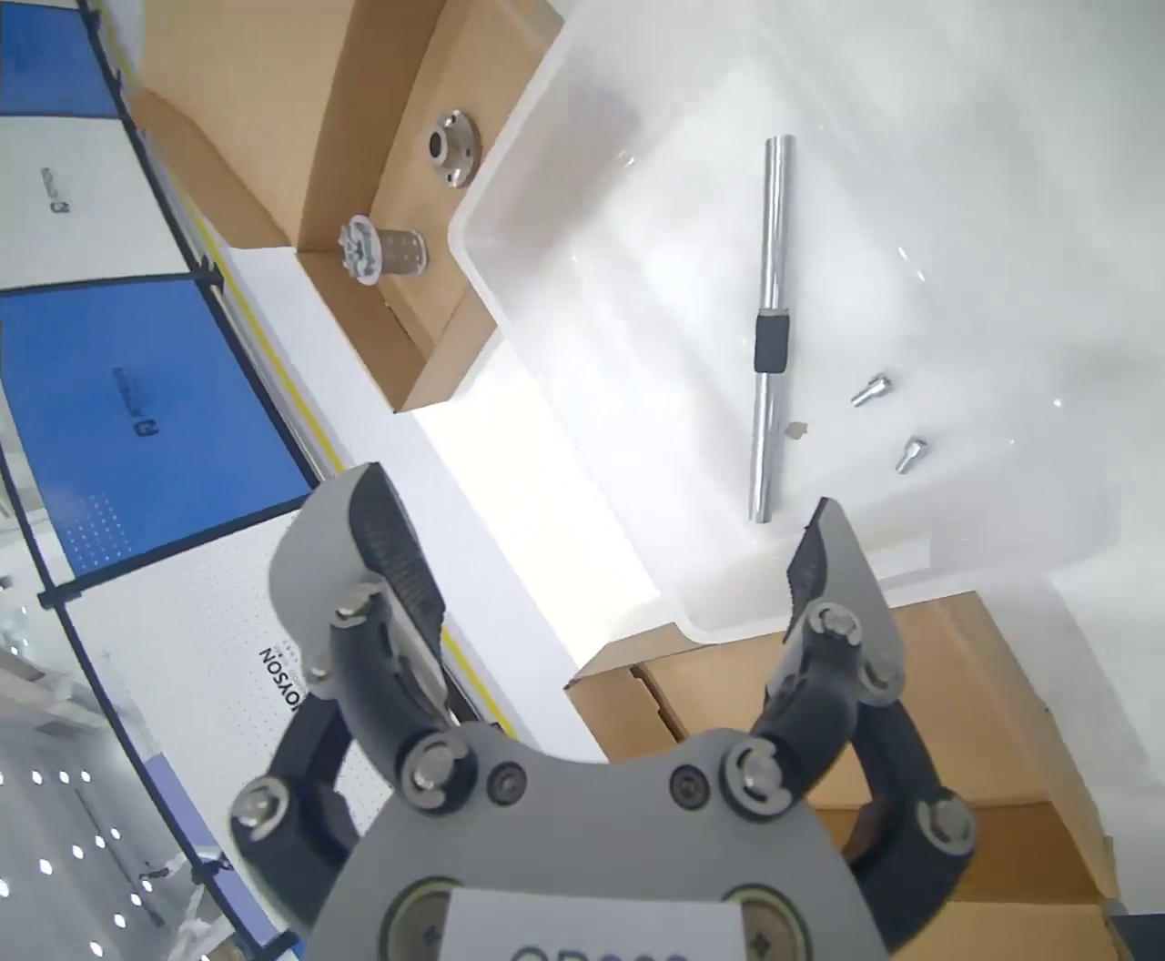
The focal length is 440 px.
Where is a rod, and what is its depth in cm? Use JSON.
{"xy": [777, 228], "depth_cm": 23.2}
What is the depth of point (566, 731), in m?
1.598
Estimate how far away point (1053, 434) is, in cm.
20.0
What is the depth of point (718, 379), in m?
0.286
